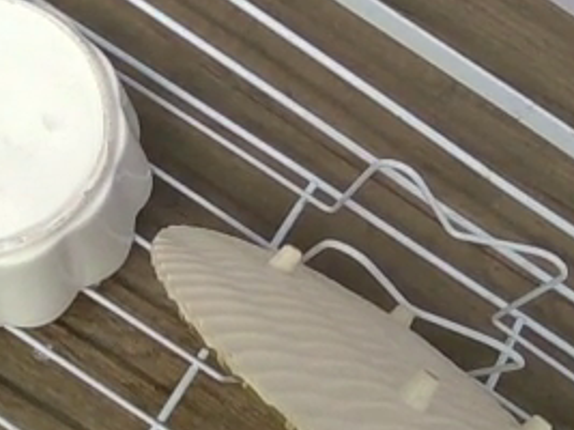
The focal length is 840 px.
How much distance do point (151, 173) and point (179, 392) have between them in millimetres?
93

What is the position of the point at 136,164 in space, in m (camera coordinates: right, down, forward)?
(-0.059, -0.019, 0.325)

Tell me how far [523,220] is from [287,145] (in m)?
0.13

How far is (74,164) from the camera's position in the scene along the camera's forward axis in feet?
0.98

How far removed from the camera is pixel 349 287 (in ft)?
1.27

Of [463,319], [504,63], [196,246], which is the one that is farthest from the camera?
[504,63]

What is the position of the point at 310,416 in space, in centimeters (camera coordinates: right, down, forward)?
(0.5, 4.8, 19.8)

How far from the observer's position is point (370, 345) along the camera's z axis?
247 mm

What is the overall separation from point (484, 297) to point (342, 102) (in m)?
0.12

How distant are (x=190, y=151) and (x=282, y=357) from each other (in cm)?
19.5

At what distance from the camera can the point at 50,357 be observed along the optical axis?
0.33 metres

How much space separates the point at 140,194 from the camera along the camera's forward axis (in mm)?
335

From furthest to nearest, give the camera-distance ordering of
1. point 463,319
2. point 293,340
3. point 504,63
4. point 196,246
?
point 504,63
point 463,319
point 196,246
point 293,340

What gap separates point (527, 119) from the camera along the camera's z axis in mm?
310

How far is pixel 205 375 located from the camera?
1.148 feet

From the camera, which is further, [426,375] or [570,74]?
[570,74]

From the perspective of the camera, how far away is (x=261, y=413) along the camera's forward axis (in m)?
0.35

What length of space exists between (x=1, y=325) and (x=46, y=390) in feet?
0.12

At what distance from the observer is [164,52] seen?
0.41 meters

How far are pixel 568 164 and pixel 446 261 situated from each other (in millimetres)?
99

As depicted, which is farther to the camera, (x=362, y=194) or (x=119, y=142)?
(x=362, y=194)

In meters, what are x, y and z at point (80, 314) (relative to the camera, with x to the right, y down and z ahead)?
(-0.086, 0.042, 0.343)

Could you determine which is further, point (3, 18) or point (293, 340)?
point (3, 18)
